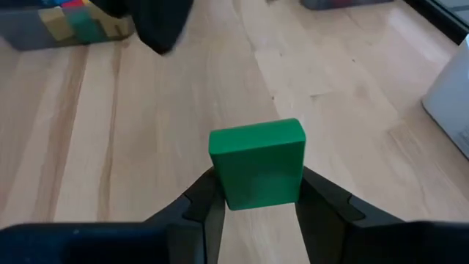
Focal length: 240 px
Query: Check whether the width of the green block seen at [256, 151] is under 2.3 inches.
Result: yep
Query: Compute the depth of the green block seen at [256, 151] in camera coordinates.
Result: 3.0 inches
